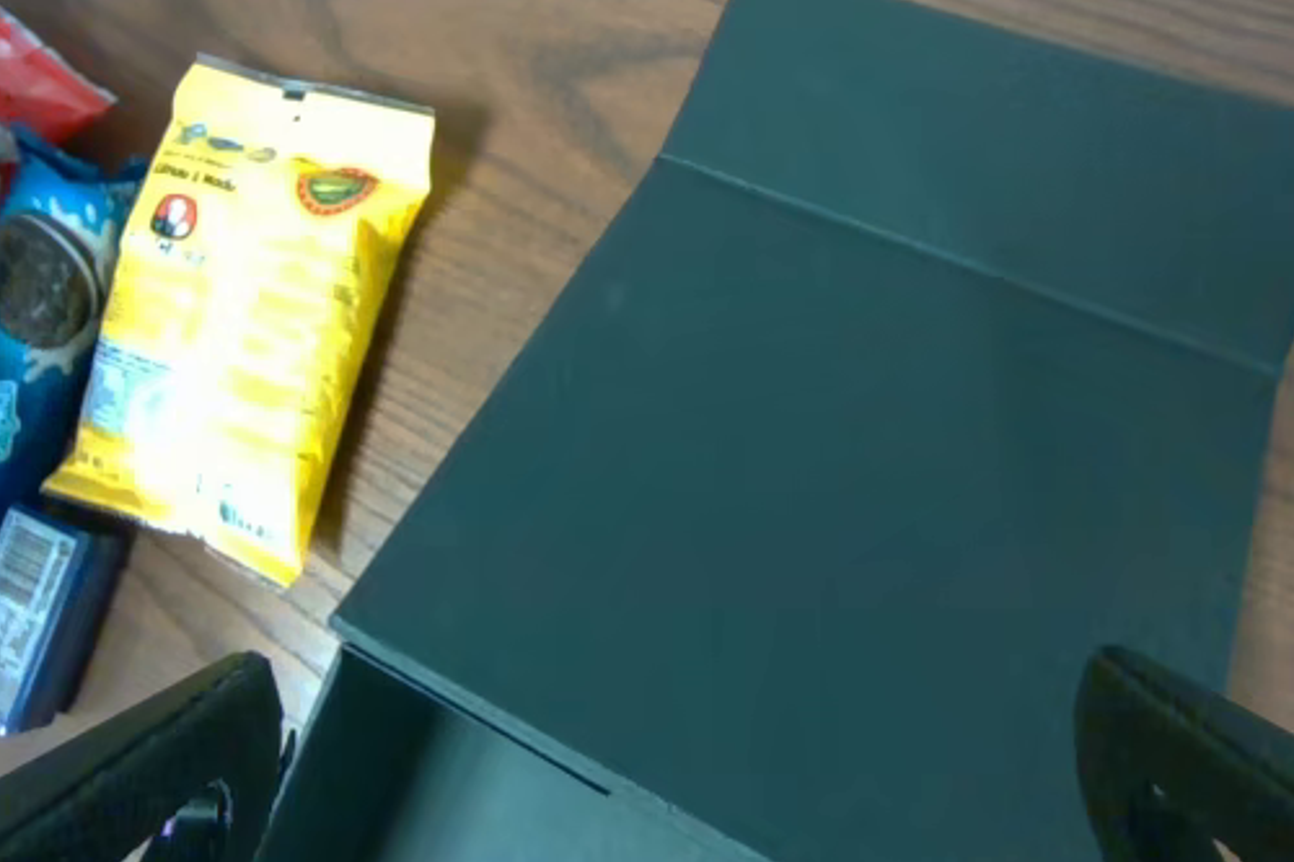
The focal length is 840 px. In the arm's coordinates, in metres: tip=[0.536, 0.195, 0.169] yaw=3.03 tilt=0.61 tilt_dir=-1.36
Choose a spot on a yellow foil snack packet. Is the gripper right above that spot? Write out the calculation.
Yellow foil snack packet: at (291, 169)
Spot straight below the gripper: (764, 619)
Error right in the image ≈ -0.169 m
Error up in the image ≈ 0.145 m
Image right, in the arm's axes = (cos(yaw), sin(yaw)) = (cos(3.03), sin(3.03)) = (-0.994, 0.111)
Image up, in the arm's axes = (-sin(yaw), cos(yaw)) = (-0.111, -0.994)
Move = error right * image right + error up * image up = -0.169 * (-0.994, 0.111) + 0.145 * (-0.111, -0.994) = (0.152, -0.163) m
Target = tip + move = (0.536, 0.195) + (0.152, -0.163) = (0.688, 0.032) m
Length of the move = sqrt(0.152^2 + (-0.163)^2) = 0.223 m
Lined up (within 0.02 m)? 0.223 >= 0.02, so no
